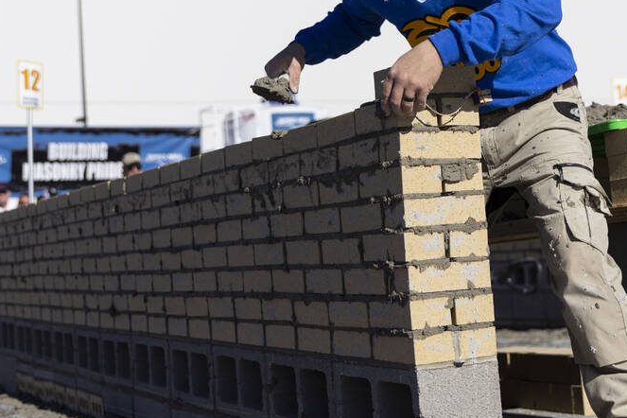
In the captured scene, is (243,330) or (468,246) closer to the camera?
(468,246)

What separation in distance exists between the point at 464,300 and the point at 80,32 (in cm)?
3215

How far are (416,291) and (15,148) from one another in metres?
22.6

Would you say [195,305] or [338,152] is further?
[195,305]

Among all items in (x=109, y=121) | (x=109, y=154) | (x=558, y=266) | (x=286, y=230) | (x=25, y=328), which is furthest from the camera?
(x=109, y=121)

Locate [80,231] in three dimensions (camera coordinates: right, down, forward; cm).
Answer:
(-155, 15, 732)

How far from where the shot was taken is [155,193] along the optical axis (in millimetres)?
6063

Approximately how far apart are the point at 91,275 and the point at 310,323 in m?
3.03

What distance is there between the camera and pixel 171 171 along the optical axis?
585 centimetres

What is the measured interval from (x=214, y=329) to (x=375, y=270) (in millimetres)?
1717

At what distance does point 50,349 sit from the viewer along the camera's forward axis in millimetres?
8195

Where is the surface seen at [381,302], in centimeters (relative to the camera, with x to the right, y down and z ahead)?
(25, 34, 390)

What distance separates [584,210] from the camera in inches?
150

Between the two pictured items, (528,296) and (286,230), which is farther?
(528,296)

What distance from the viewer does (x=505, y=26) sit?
348 centimetres

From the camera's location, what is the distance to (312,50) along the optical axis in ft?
15.0

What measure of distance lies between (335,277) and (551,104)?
3.53 ft

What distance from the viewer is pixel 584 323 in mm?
3677

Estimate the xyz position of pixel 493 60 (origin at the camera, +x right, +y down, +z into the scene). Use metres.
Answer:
(0.61, -0.51, 3.65)

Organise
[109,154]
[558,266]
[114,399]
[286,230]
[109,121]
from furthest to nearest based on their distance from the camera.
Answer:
1. [109,121]
2. [109,154]
3. [114,399]
4. [286,230]
5. [558,266]

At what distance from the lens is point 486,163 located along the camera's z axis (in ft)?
13.2

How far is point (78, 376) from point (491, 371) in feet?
14.4

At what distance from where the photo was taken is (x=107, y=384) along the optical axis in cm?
699
